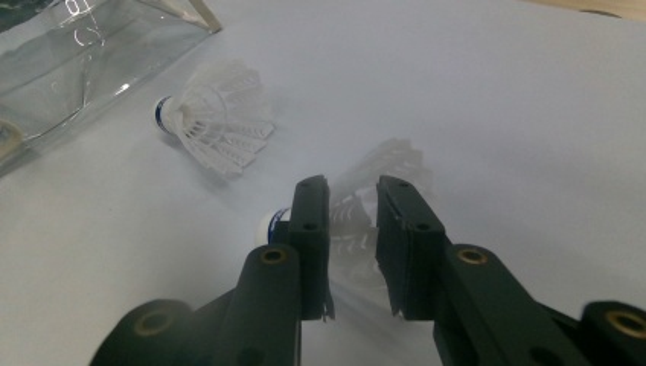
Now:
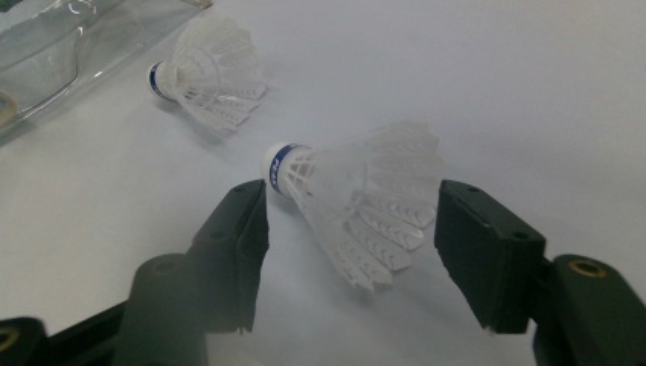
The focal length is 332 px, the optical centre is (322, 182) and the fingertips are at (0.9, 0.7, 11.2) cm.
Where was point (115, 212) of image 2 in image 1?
[116, 257]
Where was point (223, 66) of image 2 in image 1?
[230, 103]
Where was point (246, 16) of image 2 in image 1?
[254, 44]
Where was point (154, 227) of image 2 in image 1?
[157, 276]
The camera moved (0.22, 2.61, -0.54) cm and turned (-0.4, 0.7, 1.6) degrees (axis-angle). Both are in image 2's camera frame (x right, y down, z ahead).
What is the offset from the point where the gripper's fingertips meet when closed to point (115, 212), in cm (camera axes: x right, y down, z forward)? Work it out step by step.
Match in image 1: (116, 257)
Lens distortion: small
With the camera's turn undone = (116, 257) rotated by (0.4, -0.7, -1.6) degrees = (113, 261)
Shift in y = 261 - 212 = 49 px
Pixels from centre = 261 - 182 = 79 px
Depth = (focal length * move down - pixels from centre * move ahead) / shift = (332 * 2.61 - 79 * (-0.54)) / 49 = (866.52 - (-42.66)) / 49 = 909.18 / 49 = 18.6 cm
Right of the camera = (x - centre x) * depth / focal length = (115 - 322) * 18.6 / 332 = -11.6 cm
Down from the camera = (y - centre y) * depth / focal length = (212 - 182) * 18.6 / 332 = 1.7 cm
Offset = (right, down, depth) - fingertips = (-11.6, 1.7, 18.6) - (0.9, 0.7, 11.2) = (-12.5, 1.0, 7.4) cm
Between the fingers? no
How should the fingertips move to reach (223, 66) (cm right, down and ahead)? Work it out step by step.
Match in image 1: (230, 103)
Lens distortion: small
With the camera's turn undone = (230, 103) rotated by (0.4, -0.7, -1.6) degrees = (223, 103)
Shift in y = 103 - 66 = 37 px
Pixels from centre = 103 - 182 = -79 px
Depth = (focal length * move down - pixels from centre * move ahead) / shift = (332 * 2.61 - (-79) * (-0.54)) / 37 = (866.52 - 42.66) / 37 = 823.86 / 37 = 22.3 cm
Right of the camera = (x - centre x) * depth / focal length = (223 - 322) * 22.3 / 332 = -6.6 cm
Down from the camera = (y - centre y) * depth / focal length = (66 - 182) * 22.3 / 332 = -7.8 cm
Offset = (right, down, depth) - fingertips = (-6.6, -7.8, 22.3) - (0.9, 0.7, 11.2) = (-7.5, -8.5, 11.1) cm
Between the fingers? no
